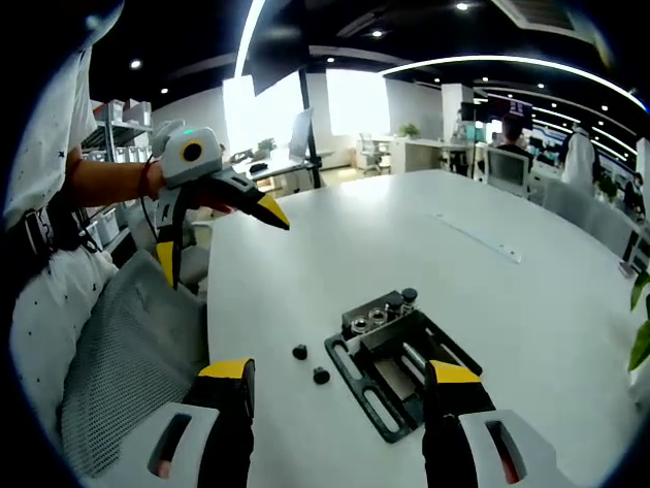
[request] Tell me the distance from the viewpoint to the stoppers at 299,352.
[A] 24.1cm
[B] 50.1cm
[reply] [A]
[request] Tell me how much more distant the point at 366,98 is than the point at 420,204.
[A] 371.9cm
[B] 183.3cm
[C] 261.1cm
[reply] [A]
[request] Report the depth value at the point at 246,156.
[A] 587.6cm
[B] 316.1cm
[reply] [B]
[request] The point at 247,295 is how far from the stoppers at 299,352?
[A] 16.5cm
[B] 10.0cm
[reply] [A]
